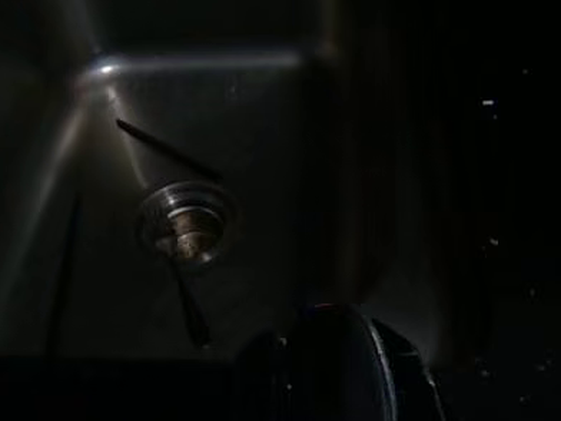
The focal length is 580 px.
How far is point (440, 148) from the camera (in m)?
0.270
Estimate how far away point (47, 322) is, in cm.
49.0
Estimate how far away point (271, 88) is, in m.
0.638
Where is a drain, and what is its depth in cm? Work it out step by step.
Position in the image: (188, 219)
Edges: (138, 224), (235, 224)
Span in the image = 235 − 138 = 97 px
Physical span ≈ 9.4 cm
Distance from the camera = focal length × physical span ÷ span in the image = 580 × 9.4 ÷ 97 = 56.2 cm
